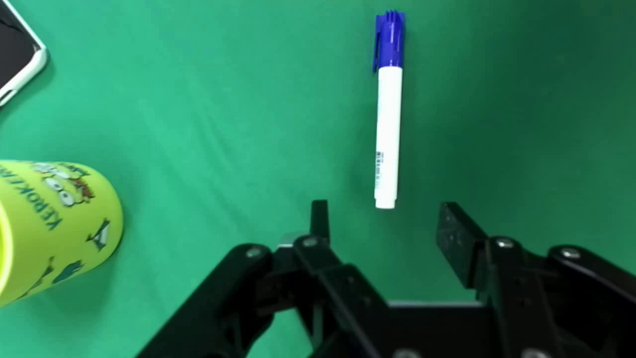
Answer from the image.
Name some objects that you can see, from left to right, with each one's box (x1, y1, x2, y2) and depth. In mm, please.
white smartphone: [0, 0, 47, 107], 264 mm
yellow green cup: [0, 161, 123, 306], 204 mm
white and blue marker: [373, 10, 405, 209], 237 mm

